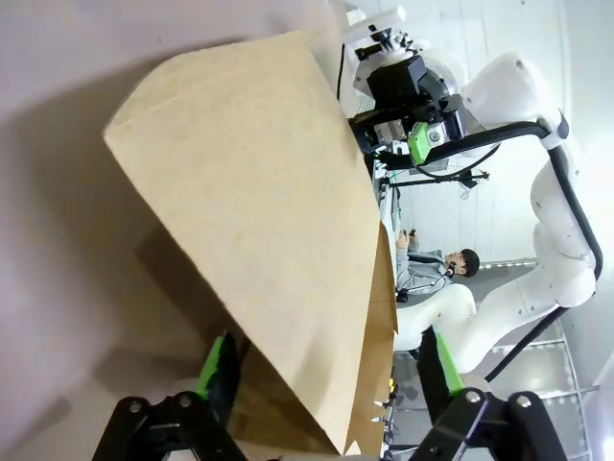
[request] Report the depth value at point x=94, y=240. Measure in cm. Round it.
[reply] 13 centimeters
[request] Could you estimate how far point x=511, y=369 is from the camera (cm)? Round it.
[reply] 269 centimeters
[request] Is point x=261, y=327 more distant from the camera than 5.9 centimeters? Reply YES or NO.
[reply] YES
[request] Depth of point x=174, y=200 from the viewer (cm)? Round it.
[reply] 9 centimeters
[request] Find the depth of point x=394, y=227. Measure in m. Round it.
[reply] 2.24 meters
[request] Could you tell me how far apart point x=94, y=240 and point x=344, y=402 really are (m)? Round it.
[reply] 0.15 meters
